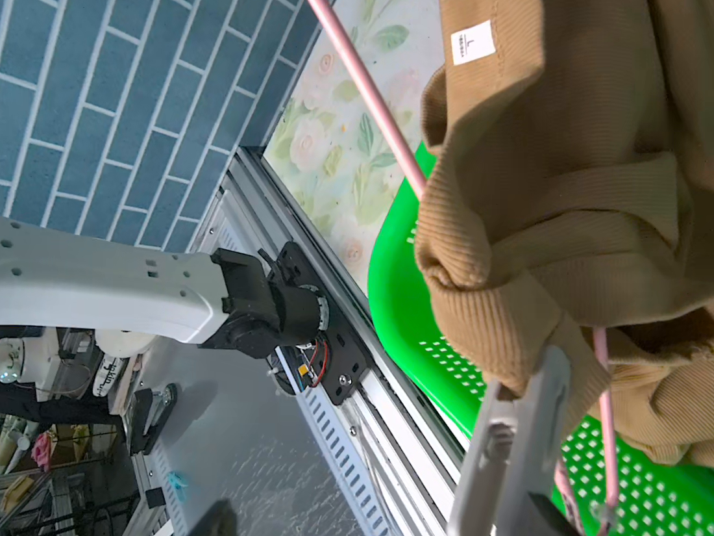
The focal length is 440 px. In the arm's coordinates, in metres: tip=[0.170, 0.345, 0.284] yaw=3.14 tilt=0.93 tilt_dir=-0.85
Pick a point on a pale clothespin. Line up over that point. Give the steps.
Pale clothespin: at (502, 456)
Where the gripper would land: (617, 415)
Error right in the image: about 0.017 m, ignoring height (the point only appears left of the landing spot because of the viewpoint)
Error up in the image: about 0.010 m, ignoring height (the point only appears below the landing spot because of the viewpoint)
Image right, in the arm's axes = (cos(yaw), sin(yaw)) = (cos(3.14), sin(3.14)) = (-1.000, 0.002)
Image up, in the arm's axes = (-sin(yaw), cos(yaw)) = (-0.002, -1.000)
Move = error right * image right + error up * image up = 0.017 * (-1.000, 0.002) + 0.010 * (-0.002, -1.000) = (-0.017, -0.010) m
Goal = tip + move = (0.170, 0.345) + (-0.017, -0.010) = (0.153, 0.335) m
Length of the move = sqrt((-0.017)^2 + (-0.010)^2) = 0.01972 m
Lined up already (within 0.02 m)? 0.01972 < 0.02, so yes
